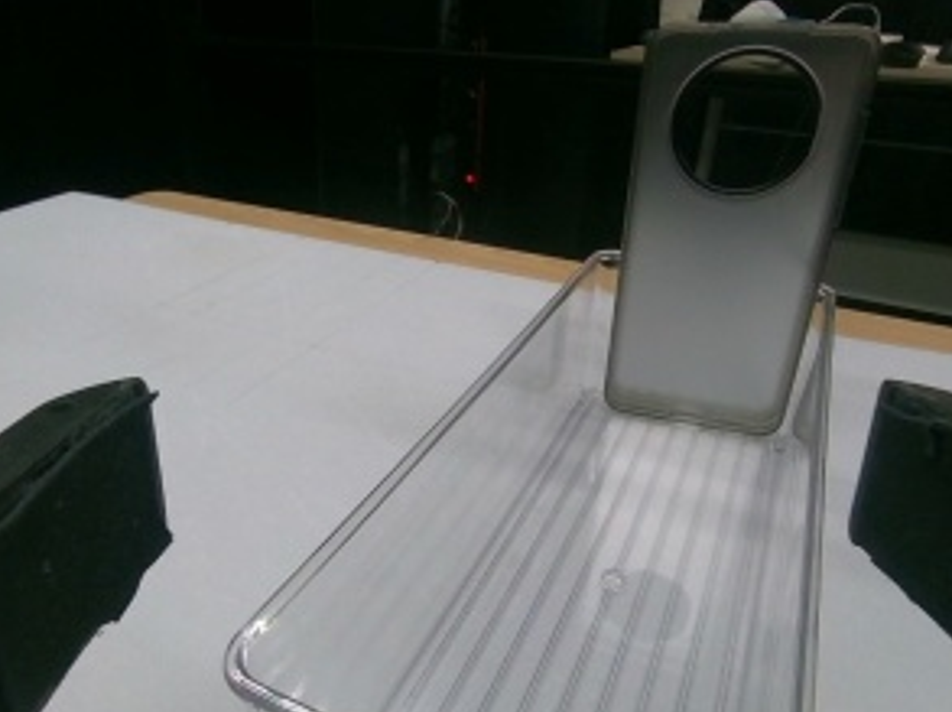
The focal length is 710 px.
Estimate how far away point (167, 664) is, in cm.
21.5
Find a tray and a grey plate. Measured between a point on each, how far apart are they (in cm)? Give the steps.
Tray: pixel (605, 564), depth ≈ 25.3 cm
Grey plate: pixel (735, 222), depth ≈ 28.4 cm
Gap in the image plane ≈ 14.3 cm
Depth gap = 28.4 − 25.3 = 3.1 cm
Total distance = √(gap in the image plane² + depth gap²) = √(14.3² + 3.1²) = 14.6 cm
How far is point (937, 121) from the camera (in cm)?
144.9
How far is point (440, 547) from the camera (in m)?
0.228
